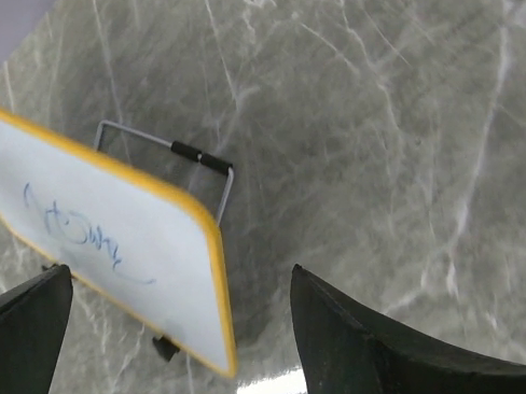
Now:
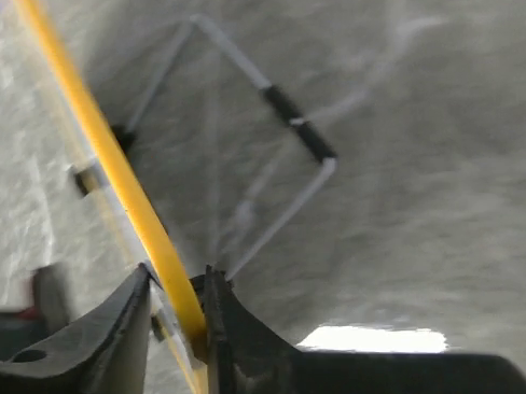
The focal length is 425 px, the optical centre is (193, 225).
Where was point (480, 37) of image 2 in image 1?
[279, 93]
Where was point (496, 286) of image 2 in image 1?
[337, 235]
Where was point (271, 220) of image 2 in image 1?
hidden
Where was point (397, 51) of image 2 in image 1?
[239, 110]
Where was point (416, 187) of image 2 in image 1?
[275, 189]
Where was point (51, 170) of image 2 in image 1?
[6, 259]
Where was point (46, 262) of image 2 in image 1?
hidden
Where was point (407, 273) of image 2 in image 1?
[288, 246]
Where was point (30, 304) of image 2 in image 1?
moved
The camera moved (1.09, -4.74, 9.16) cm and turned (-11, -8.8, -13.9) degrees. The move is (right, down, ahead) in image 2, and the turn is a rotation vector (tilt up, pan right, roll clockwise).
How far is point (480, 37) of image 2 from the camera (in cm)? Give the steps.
In image 1: (279, 93)
Lens distortion: small
Corrected for the turn = (279, 93) rotated by (11, 8.8, 13.9) degrees = (404, 25)
Disparity in x = 404 - 480 = -76 px
Pixels from centre = 404 - 193 = 211 px
Depth = (focal length × move right - pixels from centre × move ahead) / disparity = (425 × 1.09 - 211 × 9.16) / (-76) = (463.25 - 1932.76) / (-76) = -1469.51 / (-76) = 19.3 cm
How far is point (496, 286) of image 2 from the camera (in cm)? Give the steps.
In image 1: (337, 235)
Lens distortion: small
Corrected for the turn = (337, 235) rotated by (11, 8.8, 13.9) degrees = (418, 197)
Disparity in y = 197 - 286 = -89 px
Pixels from centre = 197 - 225 = -28 px
Depth = (focal length × move down - pixels from centre × move ahead) / disparity = (425 × (-4.74) - (-28) × 9.16) / (-89) = (-2014.5 - (-256.48)) / (-89) = -1758.02 / (-89) = 19.8 cm
